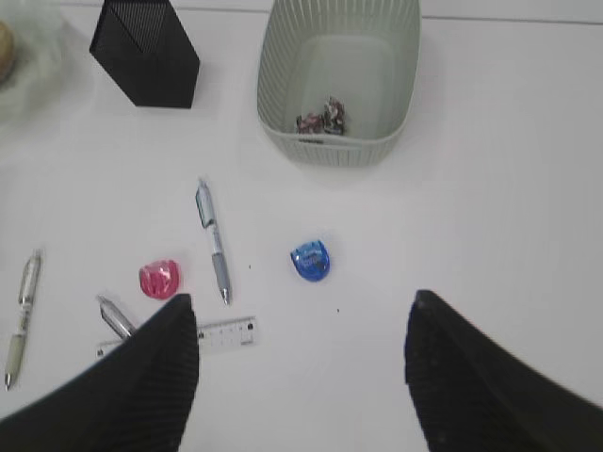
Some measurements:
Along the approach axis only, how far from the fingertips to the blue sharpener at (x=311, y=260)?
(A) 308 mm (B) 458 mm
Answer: (A)
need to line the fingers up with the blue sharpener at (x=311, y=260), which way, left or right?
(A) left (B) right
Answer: (B)
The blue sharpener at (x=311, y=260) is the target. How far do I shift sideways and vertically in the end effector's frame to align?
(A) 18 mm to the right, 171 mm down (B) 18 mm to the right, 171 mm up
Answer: (A)
